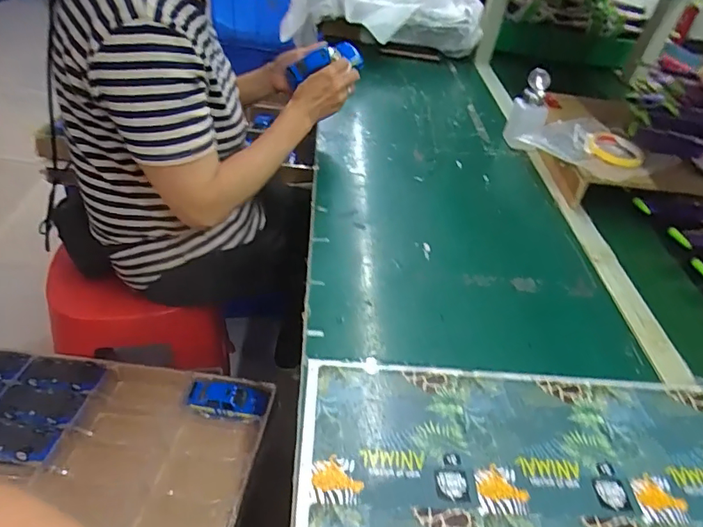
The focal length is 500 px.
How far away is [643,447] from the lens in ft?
1.600

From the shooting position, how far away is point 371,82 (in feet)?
3.956

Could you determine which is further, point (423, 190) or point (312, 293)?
point (423, 190)

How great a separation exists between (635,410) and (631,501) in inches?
4.12

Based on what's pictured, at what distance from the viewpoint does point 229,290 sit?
42.71 inches

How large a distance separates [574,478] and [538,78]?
27.26 inches

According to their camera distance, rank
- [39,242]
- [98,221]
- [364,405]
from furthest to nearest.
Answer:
1. [39,242]
2. [98,221]
3. [364,405]

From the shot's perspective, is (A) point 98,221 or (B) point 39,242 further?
(B) point 39,242

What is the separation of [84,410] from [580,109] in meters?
1.076

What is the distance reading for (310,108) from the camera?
0.742 metres

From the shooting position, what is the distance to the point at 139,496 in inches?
28.28

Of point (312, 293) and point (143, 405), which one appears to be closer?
point (312, 293)

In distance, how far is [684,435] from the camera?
1.649 feet

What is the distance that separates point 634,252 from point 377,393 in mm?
528

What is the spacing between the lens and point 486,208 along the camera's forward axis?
2.572 feet

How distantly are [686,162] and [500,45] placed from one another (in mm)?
695

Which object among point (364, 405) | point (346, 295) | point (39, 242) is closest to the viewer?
point (364, 405)

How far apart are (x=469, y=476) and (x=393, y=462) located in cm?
6.8

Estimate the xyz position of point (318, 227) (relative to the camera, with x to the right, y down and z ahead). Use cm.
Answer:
(-4.6, -5.0, 69.7)

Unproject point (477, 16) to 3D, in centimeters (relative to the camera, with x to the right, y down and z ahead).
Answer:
(31.2, -61.1, 123.9)

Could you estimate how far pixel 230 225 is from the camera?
853mm

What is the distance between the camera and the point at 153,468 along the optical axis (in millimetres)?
758

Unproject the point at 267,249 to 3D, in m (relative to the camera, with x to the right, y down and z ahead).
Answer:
(-0.162, -0.026, 0.960)
